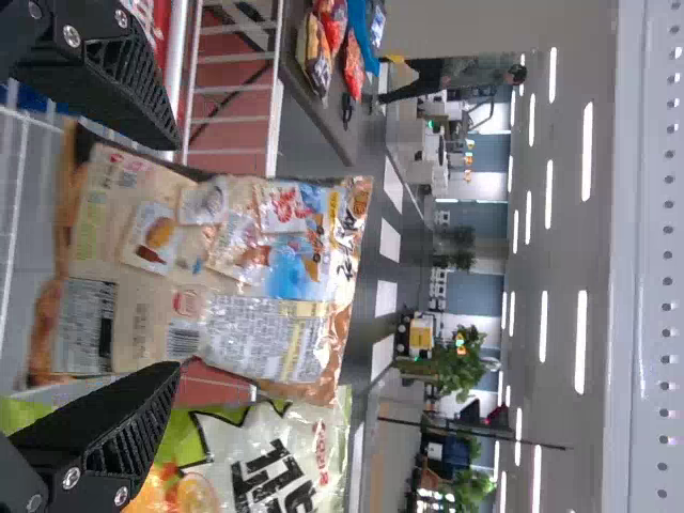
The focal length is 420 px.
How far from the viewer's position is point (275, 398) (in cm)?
30.1

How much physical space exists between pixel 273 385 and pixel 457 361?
662.0cm

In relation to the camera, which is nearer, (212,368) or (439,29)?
(212,368)

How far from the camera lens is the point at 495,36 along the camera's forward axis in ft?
6.436

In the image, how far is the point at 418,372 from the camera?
21.026 ft

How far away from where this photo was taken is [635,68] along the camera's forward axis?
26.9 centimetres

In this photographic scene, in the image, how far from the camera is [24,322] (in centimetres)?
25.3

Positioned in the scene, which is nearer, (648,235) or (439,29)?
(648,235)

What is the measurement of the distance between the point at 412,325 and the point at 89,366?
6465 mm

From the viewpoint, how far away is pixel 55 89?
0.113 m

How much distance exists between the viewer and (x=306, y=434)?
0.298 m

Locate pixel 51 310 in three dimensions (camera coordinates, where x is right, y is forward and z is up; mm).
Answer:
(-177, 250, -34)

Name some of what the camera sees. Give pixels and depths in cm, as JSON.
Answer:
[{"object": "brown bag", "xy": [215, 268], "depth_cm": 25.7}, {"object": "dark table", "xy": [322, 119], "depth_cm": 124.5}]

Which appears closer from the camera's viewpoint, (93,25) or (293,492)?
(93,25)

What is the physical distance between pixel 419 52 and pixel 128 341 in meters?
2.202

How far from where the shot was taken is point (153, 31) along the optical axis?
352 millimetres

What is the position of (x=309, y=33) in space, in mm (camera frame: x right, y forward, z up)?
(-92, 1030, 544)

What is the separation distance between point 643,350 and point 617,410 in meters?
0.041
